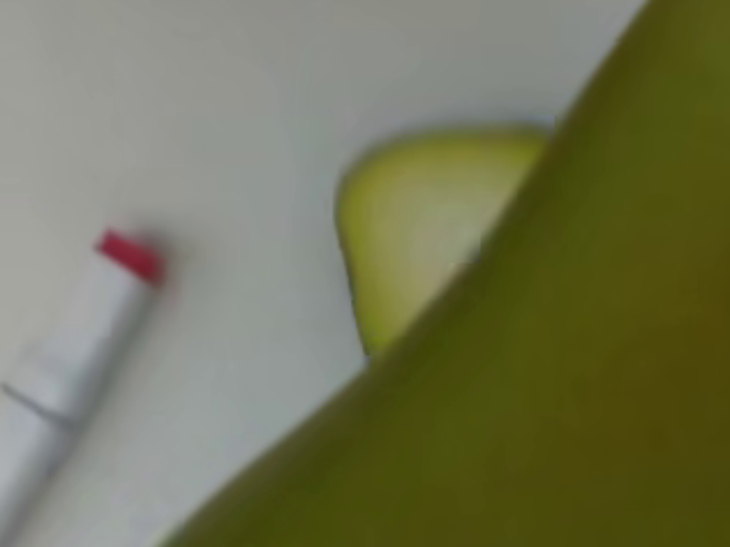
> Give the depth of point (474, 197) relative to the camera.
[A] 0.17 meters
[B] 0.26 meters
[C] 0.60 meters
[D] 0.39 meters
B
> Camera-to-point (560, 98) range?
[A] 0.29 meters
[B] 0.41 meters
A
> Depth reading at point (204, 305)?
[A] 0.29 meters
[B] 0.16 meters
A
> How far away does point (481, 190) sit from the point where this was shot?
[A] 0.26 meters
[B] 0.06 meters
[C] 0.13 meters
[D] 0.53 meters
A
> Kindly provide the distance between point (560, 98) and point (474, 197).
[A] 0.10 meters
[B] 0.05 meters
B
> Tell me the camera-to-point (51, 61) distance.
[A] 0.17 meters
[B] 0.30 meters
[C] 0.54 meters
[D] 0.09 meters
B
